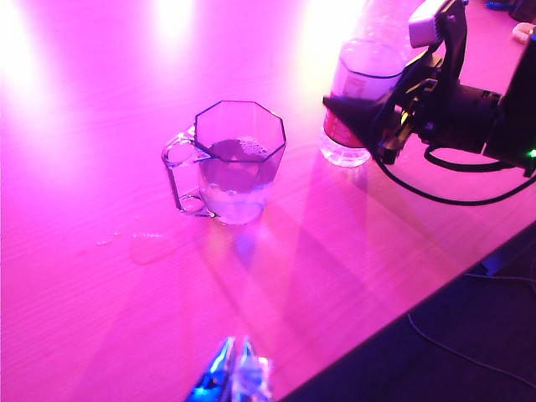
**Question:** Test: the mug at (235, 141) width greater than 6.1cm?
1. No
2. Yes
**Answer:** 2

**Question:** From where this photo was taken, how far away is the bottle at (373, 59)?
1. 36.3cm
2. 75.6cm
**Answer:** 1

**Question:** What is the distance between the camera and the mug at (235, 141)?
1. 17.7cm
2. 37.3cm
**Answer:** 2

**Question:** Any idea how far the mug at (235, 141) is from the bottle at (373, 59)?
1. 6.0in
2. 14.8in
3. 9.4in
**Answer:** 1

